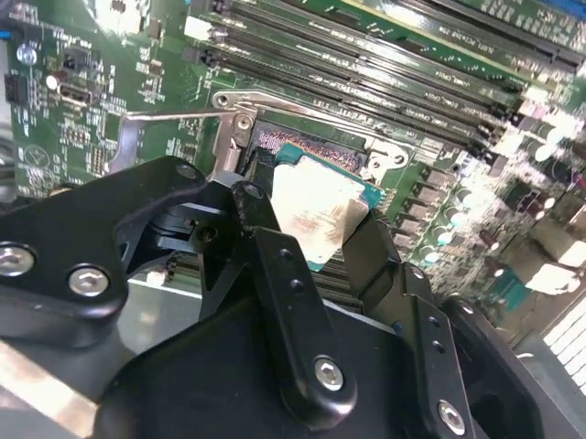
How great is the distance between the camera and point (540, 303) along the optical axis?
0.706 ft

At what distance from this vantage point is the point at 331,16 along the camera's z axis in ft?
0.49

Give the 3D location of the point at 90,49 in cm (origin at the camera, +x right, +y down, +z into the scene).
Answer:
(-9.0, -7.5, 16.0)

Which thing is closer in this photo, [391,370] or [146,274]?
[391,370]

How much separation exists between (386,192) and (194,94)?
0.365ft

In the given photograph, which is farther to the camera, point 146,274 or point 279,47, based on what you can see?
point 146,274

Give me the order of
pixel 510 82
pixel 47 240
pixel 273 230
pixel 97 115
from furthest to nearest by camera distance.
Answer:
pixel 97 115
pixel 510 82
pixel 273 230
pixel 47 240

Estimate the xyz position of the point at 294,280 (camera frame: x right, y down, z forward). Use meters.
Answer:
(0.001, 0.014, 0.080)

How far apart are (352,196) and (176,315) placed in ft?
0.43

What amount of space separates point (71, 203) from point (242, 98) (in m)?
0.11

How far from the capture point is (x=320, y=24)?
0.503ft

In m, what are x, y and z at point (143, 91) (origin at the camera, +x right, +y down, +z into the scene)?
(-0.070, -0.060, 0.170)

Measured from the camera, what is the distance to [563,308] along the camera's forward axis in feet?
0.66

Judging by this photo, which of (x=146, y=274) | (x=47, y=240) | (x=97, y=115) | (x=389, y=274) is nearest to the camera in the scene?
(x=47, y=240)

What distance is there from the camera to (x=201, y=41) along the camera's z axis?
145mm

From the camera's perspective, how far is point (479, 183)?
198 millimetres

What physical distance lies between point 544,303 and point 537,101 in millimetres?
123

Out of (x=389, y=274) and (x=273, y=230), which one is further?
(x=389, y=274)

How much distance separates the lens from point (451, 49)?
0.449 ft

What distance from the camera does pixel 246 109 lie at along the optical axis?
17.0 cm

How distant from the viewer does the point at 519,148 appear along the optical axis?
0.19m

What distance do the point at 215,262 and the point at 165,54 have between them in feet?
0.35
